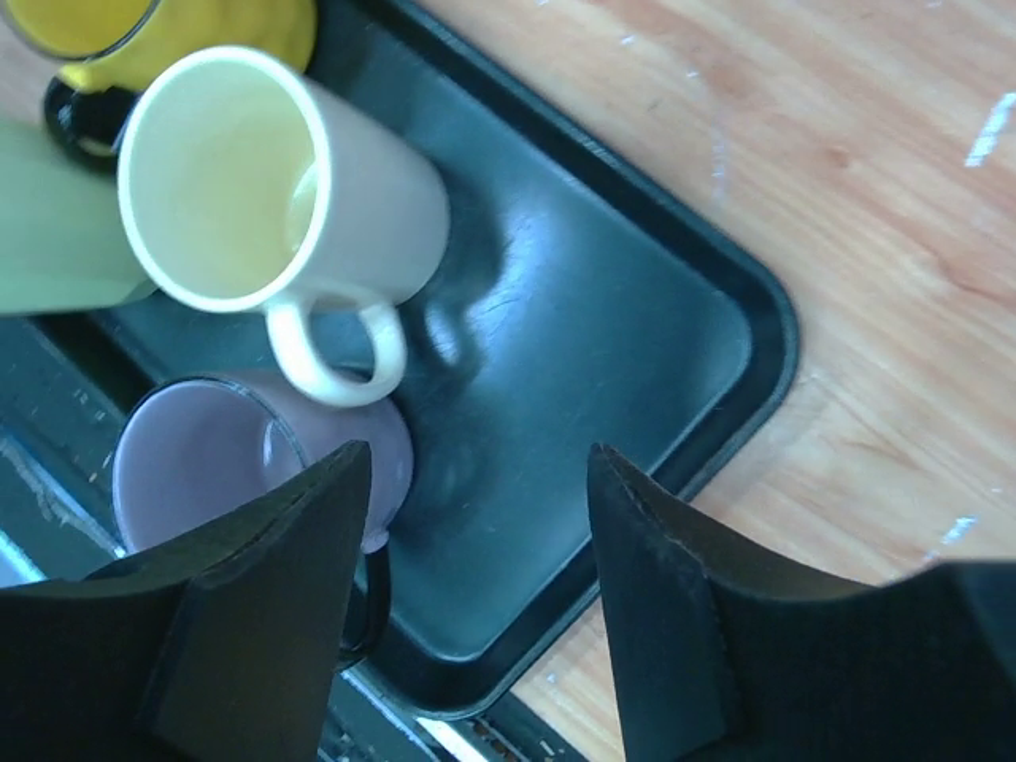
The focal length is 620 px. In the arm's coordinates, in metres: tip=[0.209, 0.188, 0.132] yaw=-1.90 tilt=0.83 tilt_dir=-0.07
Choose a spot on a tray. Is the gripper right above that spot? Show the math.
Tray: at (588, 316)
Going straight down, the gripper lands at: (563, 404)
Offset right in the picture ≈ 0.010 m
Offset up in the picture ≈ 0.037 m
Picture right, in the arm's axes = (cos(yaw), sin(yaw)) = (cos(-1.90), sin(-1.90)) = (-0.323, -0.946)
Picture up, in the arm's axes = (-sin(yaw), cos(yaw)) = (0.946, -0.323)
Move = offset right · picture right + offset up · picture up = 0.010 · (-0.323, -0.946) + 0.037 · (0.946, -0.323) = (0.032, -0.021) m
Target = tip + move = (0.209, 0.188) + (0.032, -0.021) = (0.241, 0.167) m
Distance to move = √(0.032² + (-0.021)²) = 0.038 m
Lined up (within 0.02 m)? 0.038 ≥ 0.02, so no
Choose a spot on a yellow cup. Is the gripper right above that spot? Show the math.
Yellow cup: at (80, 32)
Going straight down, the gripper lands at: (563, 404)
Offset right in the picture ≈ -0.175 m
Offset up in the picture ≈ 0.145 m
Picture right, in the arm's axes = (cos(yaw), sin(yaw)) = (cos(-1.90), sin(-1.90)) = (-0.323, -0.946)
Picture up, in the arm's axes = (-sin(yaw), cos(yaw)) = (0.946, -0.323)
Move = offset right · picture right + offset up · picture up = -0.175 · (-0.323, -0.946) + 0.145 · (0.946, -0.323) = (0.194, 0.119) m
Target = tip + move = (0.209, 0.188) + (0.194, 0.119) = (0.403, 0.307) m
Distance to move = √(0.194² + 0.119²) = 0.228 m
Lined up (within 0.02 m)? 0.228 ≥ 0.02, so no
